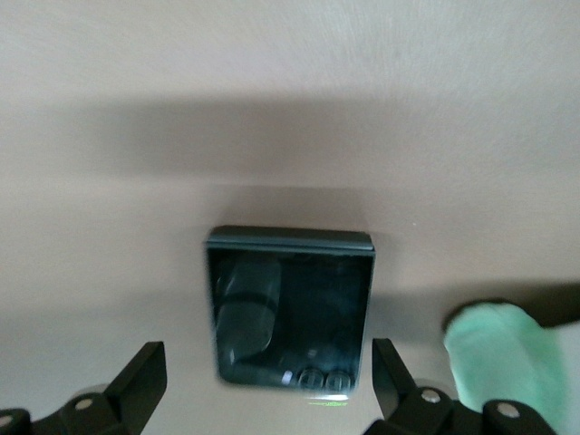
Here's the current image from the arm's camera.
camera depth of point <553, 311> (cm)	15.8
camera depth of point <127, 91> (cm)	13.8
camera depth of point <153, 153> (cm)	14.7
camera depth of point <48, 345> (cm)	18.8
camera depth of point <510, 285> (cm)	15.5
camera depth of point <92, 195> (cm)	15.5
